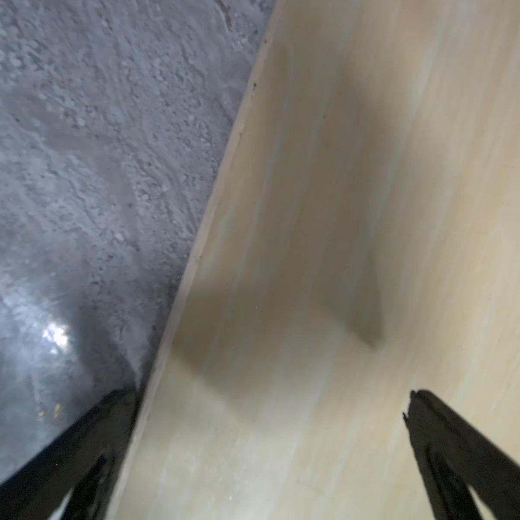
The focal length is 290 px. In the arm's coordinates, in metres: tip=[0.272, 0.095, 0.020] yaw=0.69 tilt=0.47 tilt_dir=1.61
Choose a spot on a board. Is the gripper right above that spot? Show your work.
Board: at (446, 237)
Spot straight below the gripper: (262, 384)
Error right in the image ≈ 0.075 m
Error up in the image ≈ 0.051 m
Image right, in the arm's axes = (cos(yaw), sin(yaw)) = (cos(0.69), sin(0.69)) = (0.771, 0.637)
Image up, in the arm's axes = (-sin(yaw), cos(yaw)) = (-0.637, 0.771)
Move = error right × image right + error up × image up = 0.075 × (0.771, 0.637) + 0.051 × (-0.637, 0.771) = (0.025, 0.087) m
Goal = tip + move = (0.272, 0.095) + (0.025, 0.087) = (0.297, 0.182) m
Length of the move = √(0.025² + 0.087²) = 0.091 m
Lined up (within 0.02 m)? 0.091 ≥ 0.02, so no
